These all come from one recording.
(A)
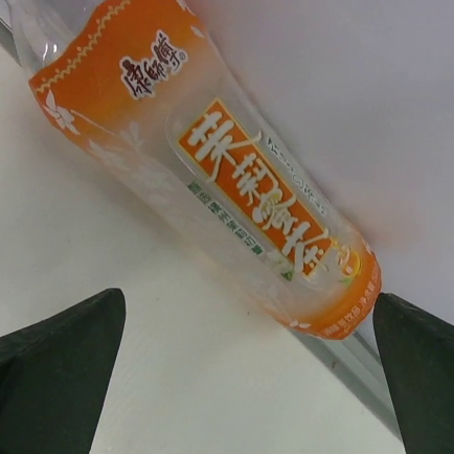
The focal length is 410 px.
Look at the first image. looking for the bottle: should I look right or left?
left
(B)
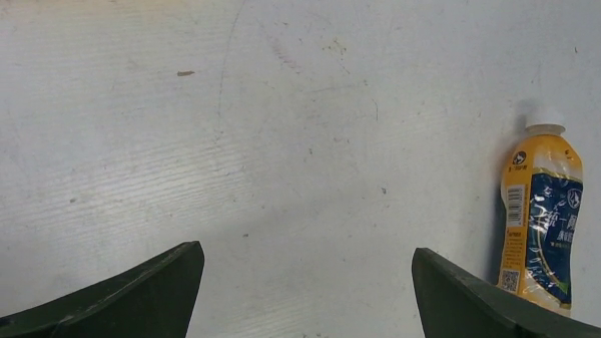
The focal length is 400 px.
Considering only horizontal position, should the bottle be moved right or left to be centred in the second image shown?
left
